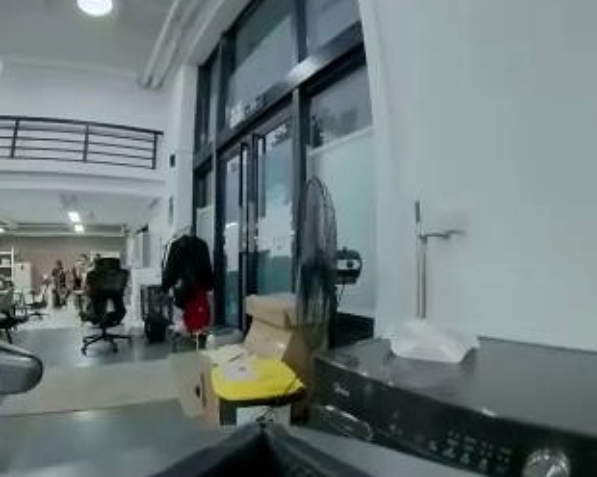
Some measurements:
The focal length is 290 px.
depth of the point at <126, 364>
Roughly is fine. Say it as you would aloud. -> Two hundred fifty-six centimetres.
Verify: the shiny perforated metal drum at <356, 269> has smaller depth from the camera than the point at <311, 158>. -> Can't see any shiny perforated metal drum.
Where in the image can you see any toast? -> No toast in this image.
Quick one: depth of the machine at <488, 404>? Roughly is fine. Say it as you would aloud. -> Thirty-five centimetres.
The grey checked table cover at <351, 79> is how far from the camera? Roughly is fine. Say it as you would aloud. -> Not in view.
